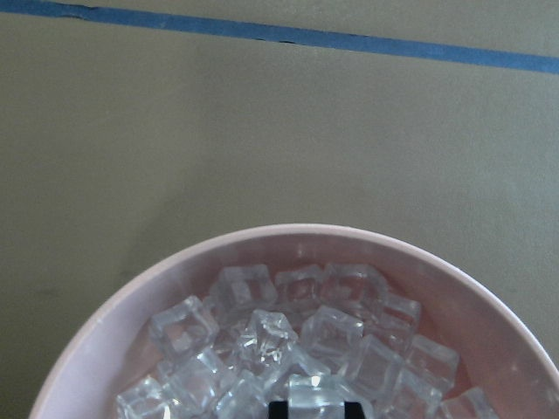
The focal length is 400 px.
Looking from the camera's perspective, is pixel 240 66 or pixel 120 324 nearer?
pixel 120 324

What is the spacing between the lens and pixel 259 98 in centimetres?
24.7

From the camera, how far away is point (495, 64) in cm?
24.9

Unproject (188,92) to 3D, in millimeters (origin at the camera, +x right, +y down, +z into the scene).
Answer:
(-57, -71, 248)

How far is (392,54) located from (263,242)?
0.163m

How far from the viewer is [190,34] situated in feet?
0.822

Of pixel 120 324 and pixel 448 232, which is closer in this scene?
pixel 120 324

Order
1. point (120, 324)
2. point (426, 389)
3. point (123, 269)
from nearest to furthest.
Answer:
1. point (120, 324)
2. point (426, 389)
3. point (123, 269)

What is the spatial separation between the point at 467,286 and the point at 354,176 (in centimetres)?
11.5

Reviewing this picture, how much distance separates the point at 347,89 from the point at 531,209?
13.3 cm

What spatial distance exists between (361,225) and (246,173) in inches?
2.99

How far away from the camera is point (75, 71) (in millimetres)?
249

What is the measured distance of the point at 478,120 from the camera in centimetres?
24.7

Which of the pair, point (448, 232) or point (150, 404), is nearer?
point (150, 404)

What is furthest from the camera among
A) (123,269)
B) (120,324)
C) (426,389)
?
(123,269)

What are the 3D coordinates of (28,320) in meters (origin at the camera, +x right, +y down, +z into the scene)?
(-0.150, 0.067, 0.239)

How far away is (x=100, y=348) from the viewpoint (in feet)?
0.515

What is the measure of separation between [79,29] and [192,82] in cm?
7.9

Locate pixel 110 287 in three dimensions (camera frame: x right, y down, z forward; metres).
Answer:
(-0.101, 0.047, 0.241)

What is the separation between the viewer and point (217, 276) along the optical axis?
19.1cm

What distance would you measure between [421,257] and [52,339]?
0.711ft

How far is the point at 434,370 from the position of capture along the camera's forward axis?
0.185 meters

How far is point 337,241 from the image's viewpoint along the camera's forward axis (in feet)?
0.502
